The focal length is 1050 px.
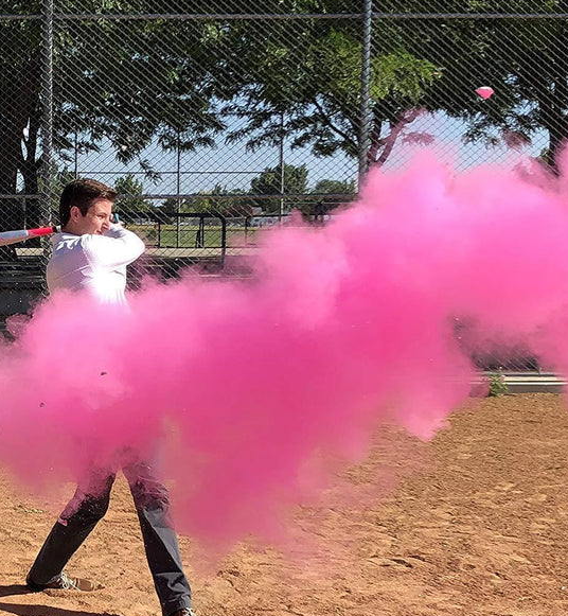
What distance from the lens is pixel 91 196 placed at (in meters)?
4.62

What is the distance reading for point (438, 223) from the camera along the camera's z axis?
4.11m

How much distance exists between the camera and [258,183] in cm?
1276

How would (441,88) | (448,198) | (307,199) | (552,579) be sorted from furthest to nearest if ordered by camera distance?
1. (441,88)
2. (307,199)
3. (552,579)
4. (448,198)

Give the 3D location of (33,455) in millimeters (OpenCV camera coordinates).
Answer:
(-1082, 636, 4488)

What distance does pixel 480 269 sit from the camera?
4.02 meters

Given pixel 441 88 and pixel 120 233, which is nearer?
pixel 120 233

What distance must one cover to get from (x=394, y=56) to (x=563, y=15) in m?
1.97

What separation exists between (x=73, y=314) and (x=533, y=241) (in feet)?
6.16

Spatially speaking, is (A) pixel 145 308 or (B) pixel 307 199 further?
(B) pixel 307 199

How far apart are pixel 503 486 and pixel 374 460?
3.85ft

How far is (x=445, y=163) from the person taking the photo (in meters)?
4.42

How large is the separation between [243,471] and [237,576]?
57.3 inches

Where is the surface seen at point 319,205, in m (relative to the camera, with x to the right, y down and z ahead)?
(0.43, -1.24, 12.79)

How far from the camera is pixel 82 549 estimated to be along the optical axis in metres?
6.09

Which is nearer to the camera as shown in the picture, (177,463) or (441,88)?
(177,463)

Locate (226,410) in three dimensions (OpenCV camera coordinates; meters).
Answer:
(-0.24, 0.43, 4.37)

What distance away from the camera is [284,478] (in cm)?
447

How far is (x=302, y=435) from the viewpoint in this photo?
4371 millimetres

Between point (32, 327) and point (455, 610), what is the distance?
2.52m

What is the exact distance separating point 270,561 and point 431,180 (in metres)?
2.71

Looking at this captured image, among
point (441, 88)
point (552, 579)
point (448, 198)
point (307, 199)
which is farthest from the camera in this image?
point (441, 88)

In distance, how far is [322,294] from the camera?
422 centimetres
